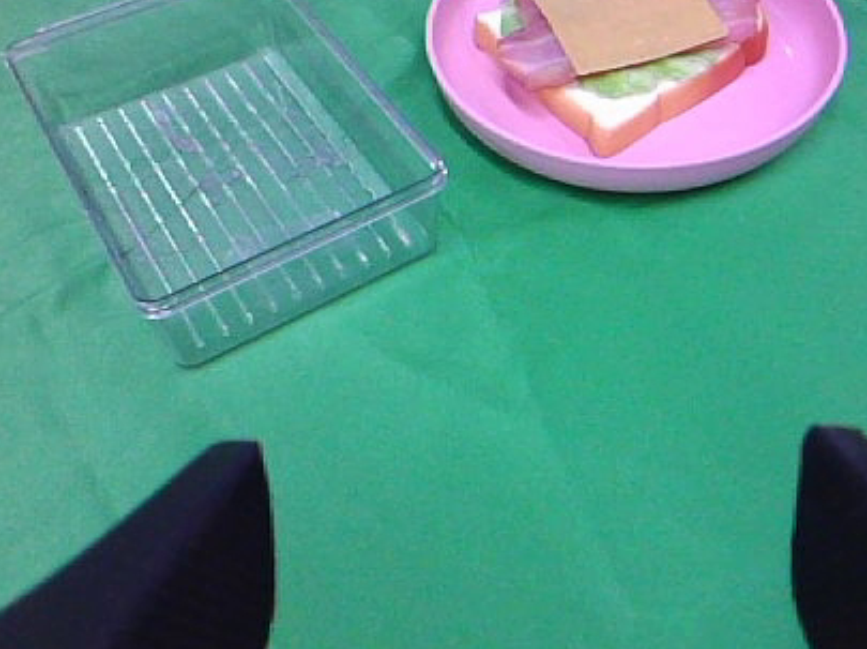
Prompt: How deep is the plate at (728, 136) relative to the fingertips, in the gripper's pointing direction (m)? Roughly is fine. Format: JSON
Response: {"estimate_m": 0.40}

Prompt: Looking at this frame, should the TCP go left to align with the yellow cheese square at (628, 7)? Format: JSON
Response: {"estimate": false}

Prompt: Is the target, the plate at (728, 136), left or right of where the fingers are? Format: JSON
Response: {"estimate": "right"}

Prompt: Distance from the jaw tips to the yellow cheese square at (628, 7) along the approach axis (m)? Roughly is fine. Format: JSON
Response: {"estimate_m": 0.44}

